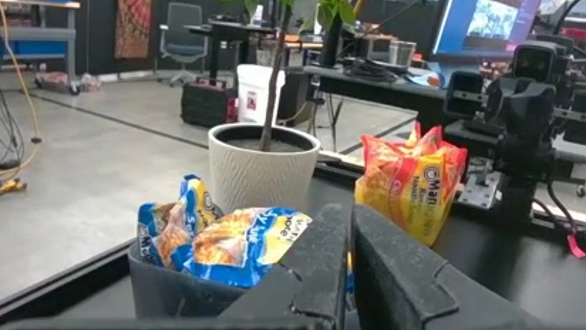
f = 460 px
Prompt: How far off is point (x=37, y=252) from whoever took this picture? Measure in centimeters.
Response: approximately 204.0 centimeters

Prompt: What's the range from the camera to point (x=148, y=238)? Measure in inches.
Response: approximately 14.9 inches

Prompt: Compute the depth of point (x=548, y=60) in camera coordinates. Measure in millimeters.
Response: approximately 544 millimeters

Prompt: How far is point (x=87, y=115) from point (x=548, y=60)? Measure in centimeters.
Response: approximately 433.4 centimeters

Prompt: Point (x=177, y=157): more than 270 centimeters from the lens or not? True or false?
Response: true

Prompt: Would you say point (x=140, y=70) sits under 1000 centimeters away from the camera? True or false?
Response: true

